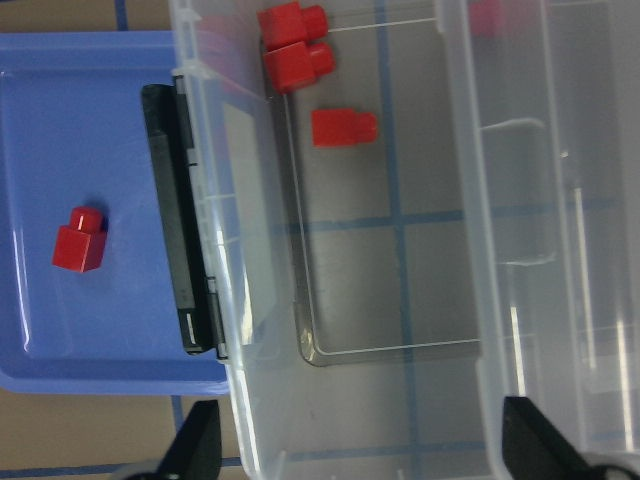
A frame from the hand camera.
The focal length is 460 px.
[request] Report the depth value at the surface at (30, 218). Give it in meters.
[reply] 0.451 m.
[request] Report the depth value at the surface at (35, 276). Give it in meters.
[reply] 0.458 m.
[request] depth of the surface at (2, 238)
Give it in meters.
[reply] 0.445 m.
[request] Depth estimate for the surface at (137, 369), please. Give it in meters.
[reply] 0.456 m.
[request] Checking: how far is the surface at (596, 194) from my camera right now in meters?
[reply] 0.432 m.
